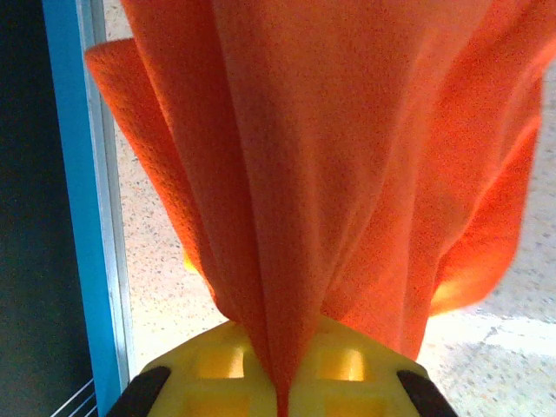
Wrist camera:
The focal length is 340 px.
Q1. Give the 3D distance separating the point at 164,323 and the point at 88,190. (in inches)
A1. 6 in

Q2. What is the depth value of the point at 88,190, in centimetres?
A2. That's 31 cm.

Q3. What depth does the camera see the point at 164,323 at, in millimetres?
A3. 324 mm.

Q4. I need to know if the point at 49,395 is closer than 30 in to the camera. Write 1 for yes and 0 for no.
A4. 1

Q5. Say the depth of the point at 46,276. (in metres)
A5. 0.32 m from the camera.

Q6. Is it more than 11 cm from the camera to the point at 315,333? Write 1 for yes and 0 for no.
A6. 0

